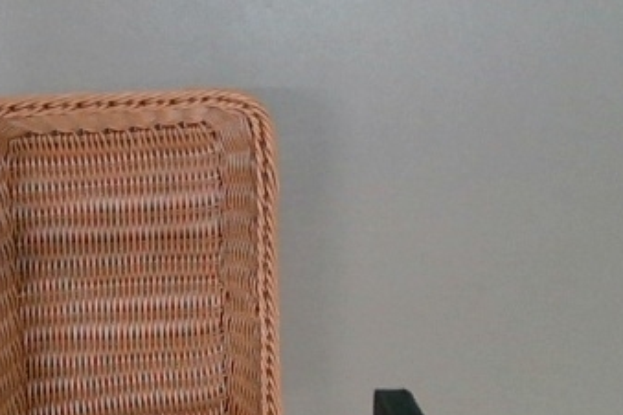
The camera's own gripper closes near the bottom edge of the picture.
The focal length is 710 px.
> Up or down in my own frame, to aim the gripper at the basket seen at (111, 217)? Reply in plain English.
To aim directly at the basket seen at (111, 217), the end effector must shift, in its own frame, down.
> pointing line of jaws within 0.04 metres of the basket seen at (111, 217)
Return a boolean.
False
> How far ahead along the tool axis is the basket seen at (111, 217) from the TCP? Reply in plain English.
The gripper's remaining advance to be level with the basket seen at (111, 217) is 41.2 centimetres.
